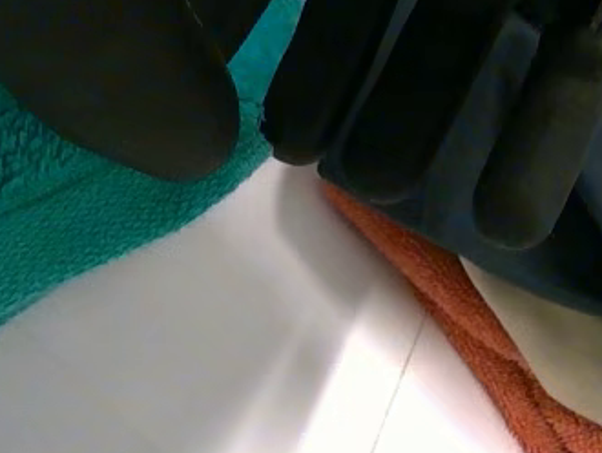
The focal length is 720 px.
camera proximity the point at (378, 249) vs the point at (453, 52) = The point at (453, 52).
closer: the point at (115, 309) or the point at (369, 419) = The point at (115, 309).
the point at (354, 384) depth value = 222 mm.
measured distance the point at (378, 249) to the point at (495, 50) = 86 mm.
